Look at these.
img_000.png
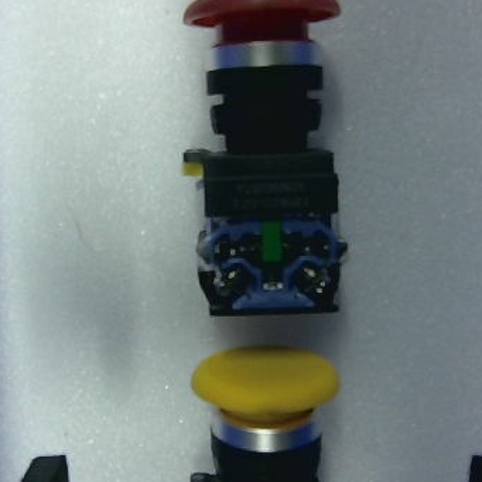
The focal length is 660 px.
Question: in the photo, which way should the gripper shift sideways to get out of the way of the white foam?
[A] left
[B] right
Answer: [B] right

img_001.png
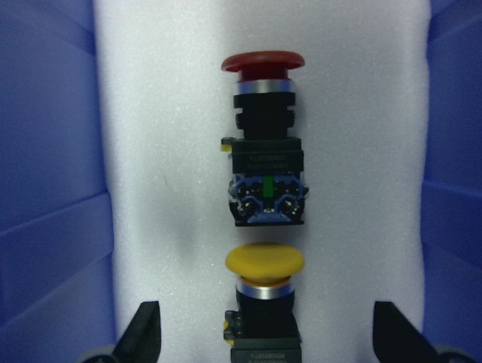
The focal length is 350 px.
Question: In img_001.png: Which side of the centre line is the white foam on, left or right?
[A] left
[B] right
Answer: [A] left

